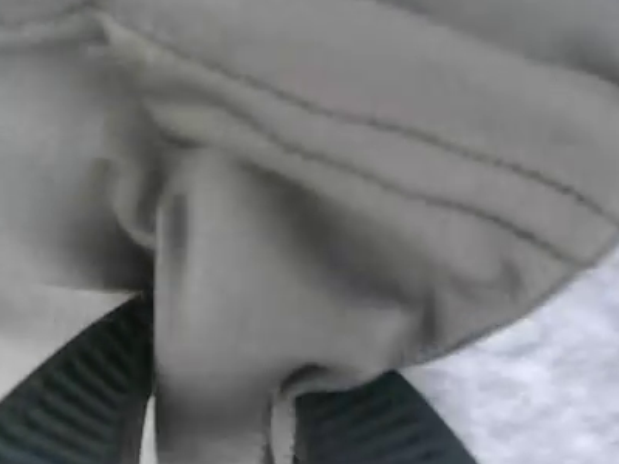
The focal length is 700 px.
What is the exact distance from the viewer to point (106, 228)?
117 mm

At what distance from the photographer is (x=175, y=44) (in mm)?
102

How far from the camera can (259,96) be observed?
0.105 m

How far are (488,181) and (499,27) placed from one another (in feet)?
0.077

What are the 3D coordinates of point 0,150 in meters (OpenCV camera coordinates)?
(-0.050, -0.013, 0.109)

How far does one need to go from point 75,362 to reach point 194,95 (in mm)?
45

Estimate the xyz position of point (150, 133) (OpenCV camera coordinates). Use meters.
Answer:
(-0.026, -0.016, 0.110)

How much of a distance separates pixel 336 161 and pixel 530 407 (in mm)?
69

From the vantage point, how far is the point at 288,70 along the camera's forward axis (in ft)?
0.336

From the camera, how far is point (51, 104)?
10.7 centimetres

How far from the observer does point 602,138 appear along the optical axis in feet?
0.345

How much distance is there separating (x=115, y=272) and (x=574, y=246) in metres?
0.077

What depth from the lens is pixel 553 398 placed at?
14.2 centimetres

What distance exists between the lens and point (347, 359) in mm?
113

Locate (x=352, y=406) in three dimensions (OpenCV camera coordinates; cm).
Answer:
(0.6, 2.5, 10.3)

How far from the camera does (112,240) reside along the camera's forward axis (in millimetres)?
118

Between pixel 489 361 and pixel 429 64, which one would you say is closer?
pixel 429 64

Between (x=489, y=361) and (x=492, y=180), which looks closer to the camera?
(x=492, y=180)

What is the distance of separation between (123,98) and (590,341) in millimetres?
95
